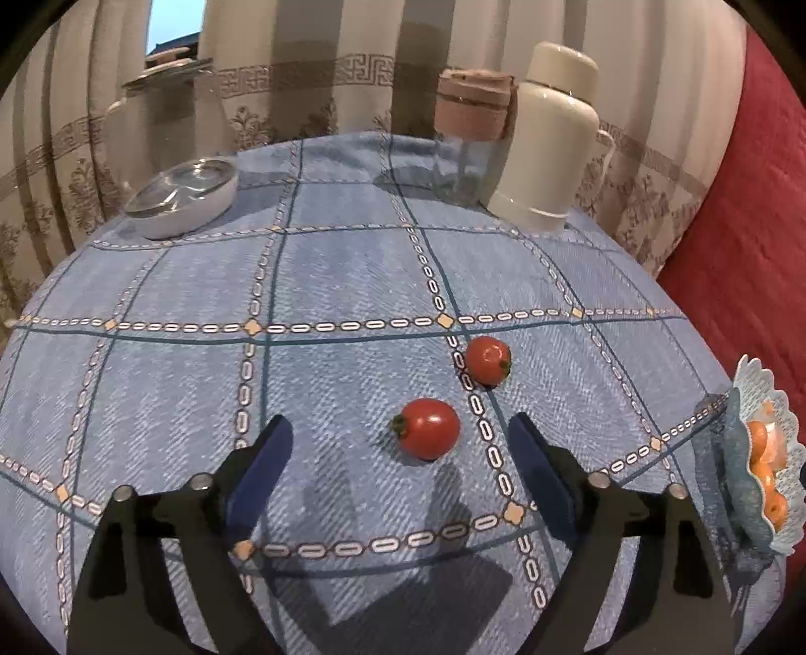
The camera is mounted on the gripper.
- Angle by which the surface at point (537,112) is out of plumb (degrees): 5°
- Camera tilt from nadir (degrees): 44°
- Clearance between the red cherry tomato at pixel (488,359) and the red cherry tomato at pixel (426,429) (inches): 1.5 inches
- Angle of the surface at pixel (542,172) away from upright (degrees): 0°
